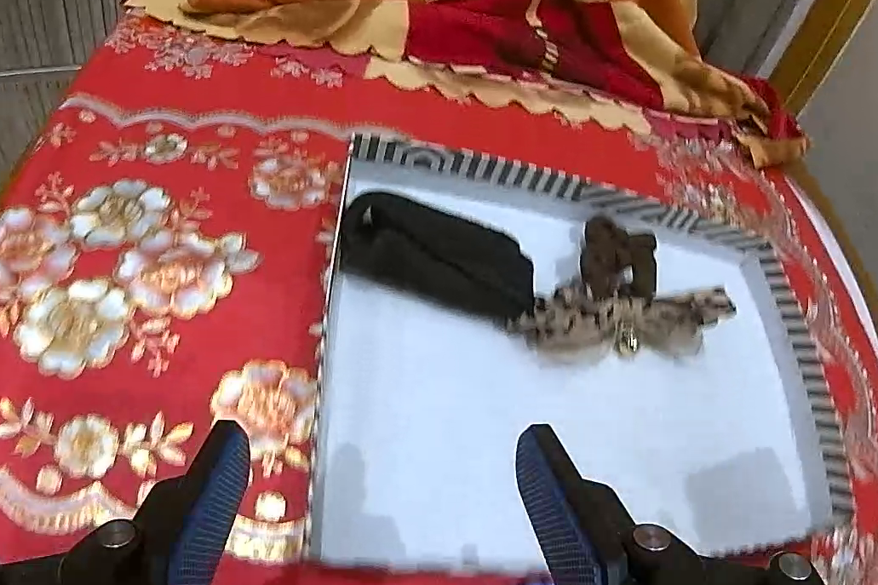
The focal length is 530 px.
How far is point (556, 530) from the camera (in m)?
0.090
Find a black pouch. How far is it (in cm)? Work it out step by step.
Location: (441, 257)
Opposite edges: (343, 222), (533, 290)
Apparent span = sqrt((533 - 343)^2 + (290 - 222)^2) = 202 px
Physical span: about 10.5 cm
Distance = focal length * physical span / apparent span = 530 * 10.5 / 202 = 27.5 cm
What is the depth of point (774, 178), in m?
0.471
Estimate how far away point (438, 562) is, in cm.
20.6
